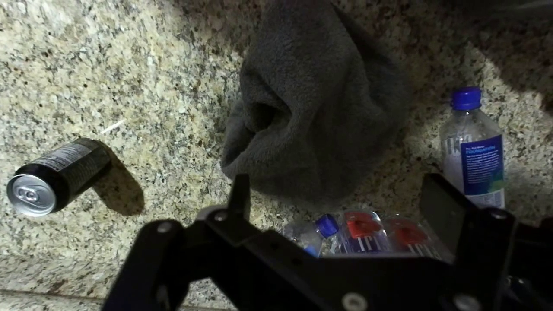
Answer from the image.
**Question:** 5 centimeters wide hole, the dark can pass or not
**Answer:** no

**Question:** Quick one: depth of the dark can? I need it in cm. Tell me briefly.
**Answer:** Approximately 36.8 centimeters.

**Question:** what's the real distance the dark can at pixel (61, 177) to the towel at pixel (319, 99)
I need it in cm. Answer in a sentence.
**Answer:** It's about 30.9 centimeters.

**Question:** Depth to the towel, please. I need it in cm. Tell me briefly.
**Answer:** Around 32.5 centimeters.

